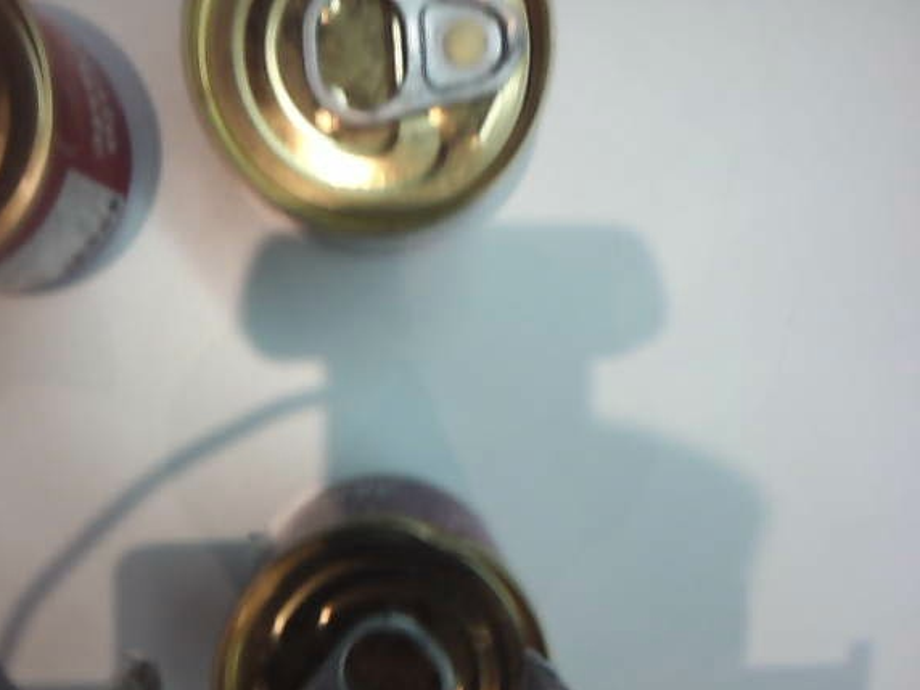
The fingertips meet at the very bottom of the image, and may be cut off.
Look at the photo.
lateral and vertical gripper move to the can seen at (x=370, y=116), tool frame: Right 1 mm; up 59 mm.
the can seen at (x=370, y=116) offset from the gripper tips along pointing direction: 51 mm.
